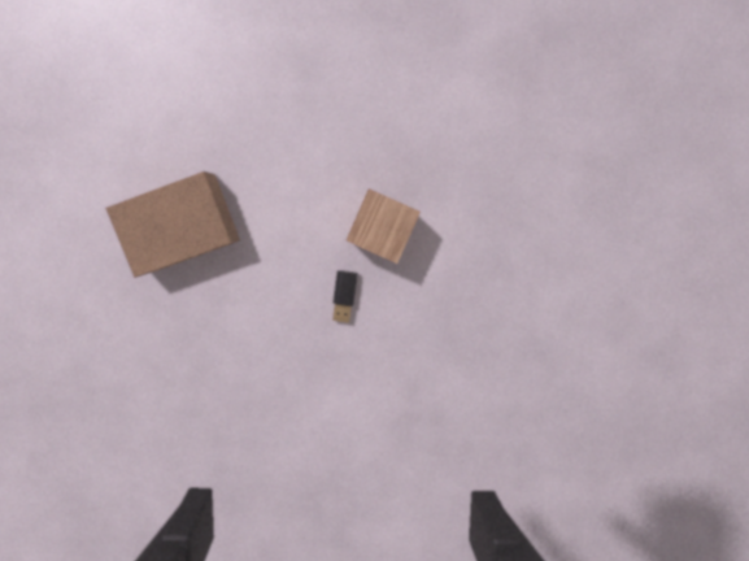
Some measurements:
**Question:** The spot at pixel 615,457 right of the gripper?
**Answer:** yes

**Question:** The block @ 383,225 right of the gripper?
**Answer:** yes

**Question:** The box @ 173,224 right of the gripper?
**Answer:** no

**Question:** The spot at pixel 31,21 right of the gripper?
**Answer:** no

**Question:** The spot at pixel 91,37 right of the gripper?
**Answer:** no

